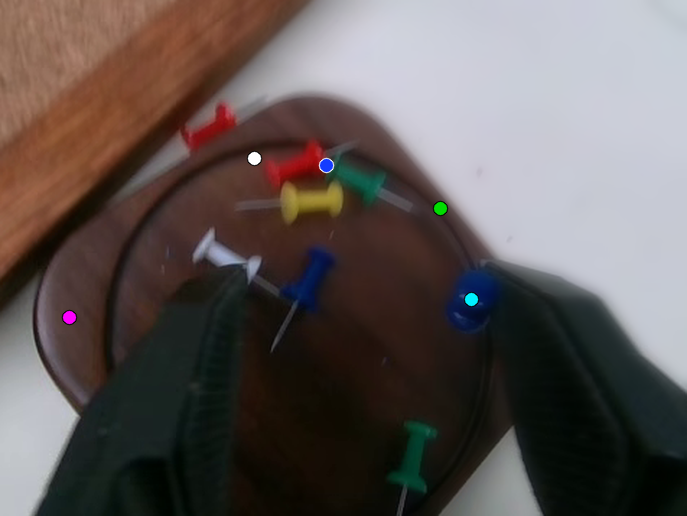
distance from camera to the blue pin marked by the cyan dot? about 11.6 cm
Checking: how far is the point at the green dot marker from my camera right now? about 13.8 cm
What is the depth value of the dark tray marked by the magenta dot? about 10.4 cm
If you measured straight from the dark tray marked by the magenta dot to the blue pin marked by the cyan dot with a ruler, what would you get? about 7.7 cm
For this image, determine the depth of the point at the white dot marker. about 12.6 cm
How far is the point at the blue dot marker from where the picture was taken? about 13.0 cm
